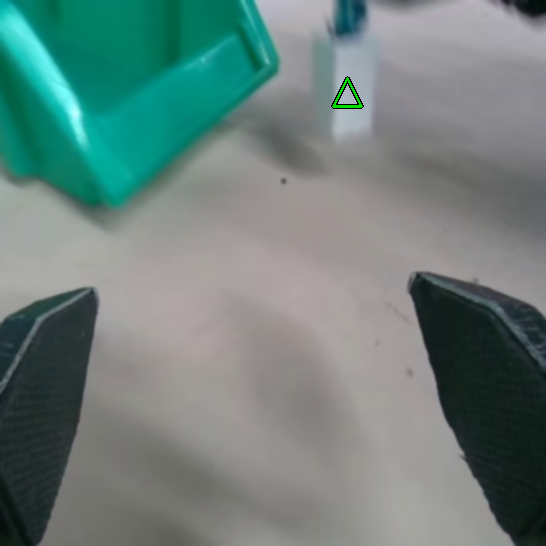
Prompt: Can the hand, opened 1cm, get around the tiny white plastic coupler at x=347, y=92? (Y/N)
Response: N.

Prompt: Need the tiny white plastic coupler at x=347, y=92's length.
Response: 3.9cm.

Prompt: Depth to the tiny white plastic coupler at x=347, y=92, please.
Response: 18.2cm.

